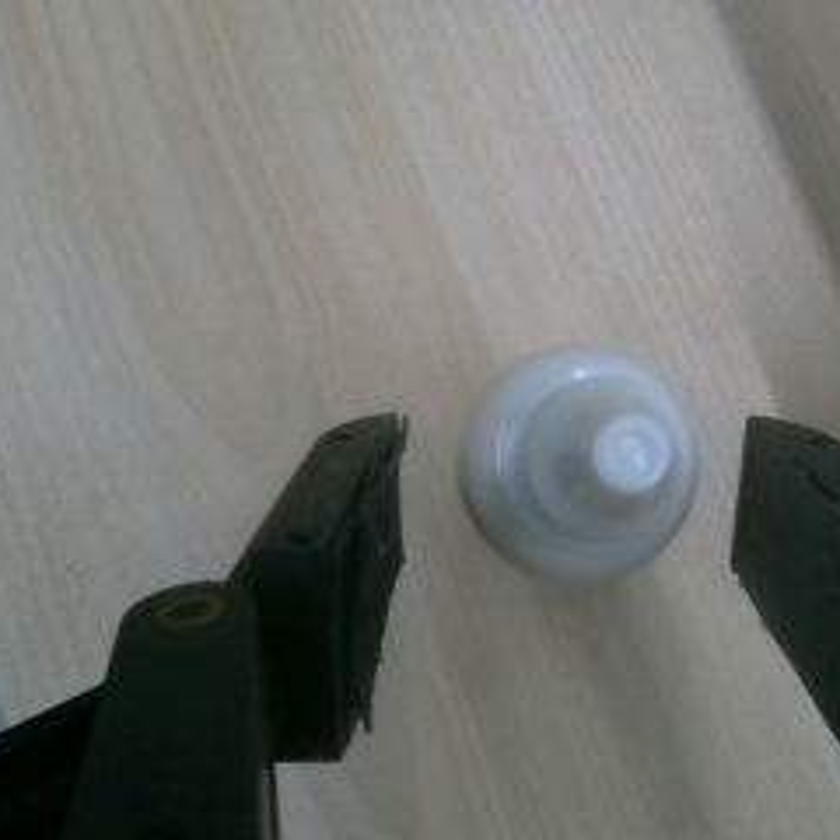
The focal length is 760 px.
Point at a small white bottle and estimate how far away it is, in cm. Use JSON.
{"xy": [582, 460], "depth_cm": 12.9}
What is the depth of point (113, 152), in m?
0.144
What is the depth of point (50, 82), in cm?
14.5
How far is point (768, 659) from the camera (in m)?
0.143
